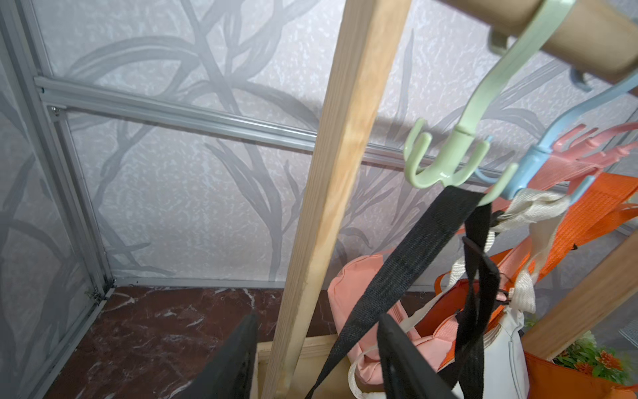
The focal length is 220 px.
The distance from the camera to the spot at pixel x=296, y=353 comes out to 20.8 cm.
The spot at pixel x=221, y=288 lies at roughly 55.8 cm from the camera.
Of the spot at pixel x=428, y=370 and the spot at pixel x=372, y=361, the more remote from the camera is the spot at pixel x=372, y=361.
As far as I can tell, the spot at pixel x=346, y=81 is 11.7 cm from the camera.
